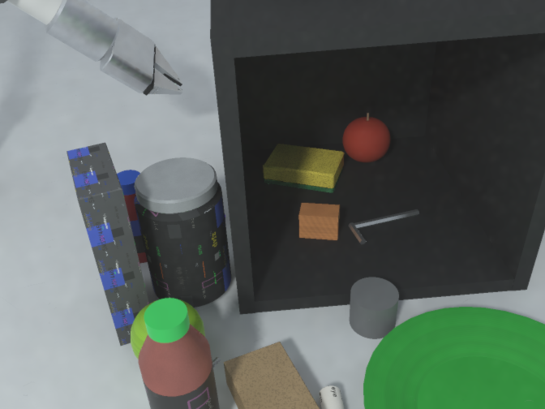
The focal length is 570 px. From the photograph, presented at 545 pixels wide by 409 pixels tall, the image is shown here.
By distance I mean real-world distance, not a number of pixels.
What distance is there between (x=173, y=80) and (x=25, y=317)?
356mm

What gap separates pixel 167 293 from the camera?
0.57 m

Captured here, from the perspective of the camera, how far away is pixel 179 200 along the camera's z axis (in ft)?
1.67

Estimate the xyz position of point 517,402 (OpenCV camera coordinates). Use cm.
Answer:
(20.3, 16.4, 48.2)

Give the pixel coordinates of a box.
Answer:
[109, 234]

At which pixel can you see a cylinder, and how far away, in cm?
(373, 307), 52.7 cm

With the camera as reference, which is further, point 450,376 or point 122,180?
point 122,180

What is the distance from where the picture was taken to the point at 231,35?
0.41 meters

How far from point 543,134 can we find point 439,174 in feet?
0.79

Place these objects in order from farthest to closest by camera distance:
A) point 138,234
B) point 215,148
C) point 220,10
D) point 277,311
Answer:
point 215,148 → point 138,234 → point 277,311 → point 220,10

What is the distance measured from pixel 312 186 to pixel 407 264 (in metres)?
0.17

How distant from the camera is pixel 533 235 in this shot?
55.0 centimetres

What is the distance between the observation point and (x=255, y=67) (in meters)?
0.74

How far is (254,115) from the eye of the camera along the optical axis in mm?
783

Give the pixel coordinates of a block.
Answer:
(319, 221)

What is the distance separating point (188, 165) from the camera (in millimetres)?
555

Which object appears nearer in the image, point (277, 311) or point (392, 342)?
point (392, 342)

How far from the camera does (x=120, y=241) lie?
1.592 ft

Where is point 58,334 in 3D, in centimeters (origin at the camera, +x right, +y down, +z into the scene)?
(-21.4, 13.0, 56.6)

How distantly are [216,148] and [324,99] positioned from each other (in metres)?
0.18

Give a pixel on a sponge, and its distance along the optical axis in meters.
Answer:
[304, 167], 0.719 meters
